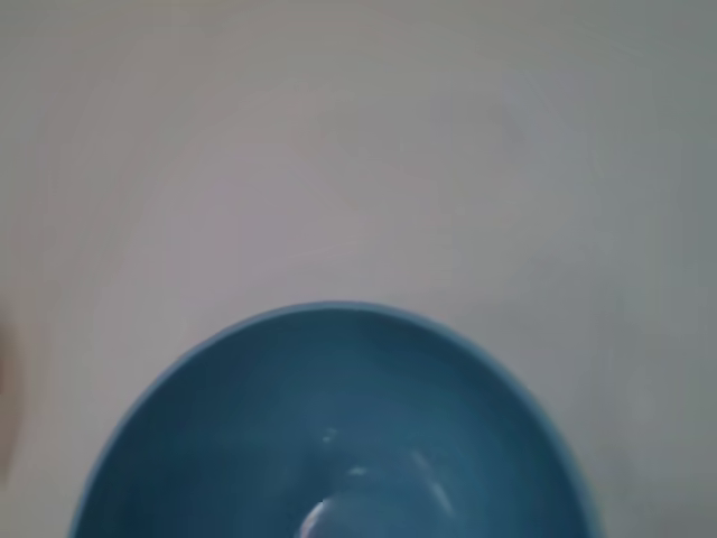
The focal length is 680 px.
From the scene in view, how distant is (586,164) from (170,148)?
0.705 feet

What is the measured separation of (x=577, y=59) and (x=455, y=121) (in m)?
0.06

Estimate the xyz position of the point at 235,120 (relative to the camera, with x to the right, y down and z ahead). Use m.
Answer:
(-0.070, -0.081, 0.366)

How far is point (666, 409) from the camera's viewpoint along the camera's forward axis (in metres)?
0.23

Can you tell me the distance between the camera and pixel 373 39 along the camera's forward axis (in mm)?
369

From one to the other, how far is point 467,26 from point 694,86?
116 mm

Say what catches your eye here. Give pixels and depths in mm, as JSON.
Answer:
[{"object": "bowl", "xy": [337, 426], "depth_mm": 246}]

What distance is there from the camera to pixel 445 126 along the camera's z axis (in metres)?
0.33

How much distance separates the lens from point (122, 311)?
320 mm

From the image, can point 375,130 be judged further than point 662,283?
Yes

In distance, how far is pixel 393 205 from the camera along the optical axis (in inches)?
12.19

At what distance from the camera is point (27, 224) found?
366mm

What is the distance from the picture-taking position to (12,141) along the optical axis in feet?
1.33

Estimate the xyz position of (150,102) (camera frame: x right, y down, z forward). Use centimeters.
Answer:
(-12.4, -9.6, 39.2)

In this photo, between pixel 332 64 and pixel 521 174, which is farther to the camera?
pixel 332 64

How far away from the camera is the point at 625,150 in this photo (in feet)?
0.96

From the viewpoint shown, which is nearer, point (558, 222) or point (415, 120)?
point (558, 222)

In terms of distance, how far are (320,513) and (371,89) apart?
0.21m
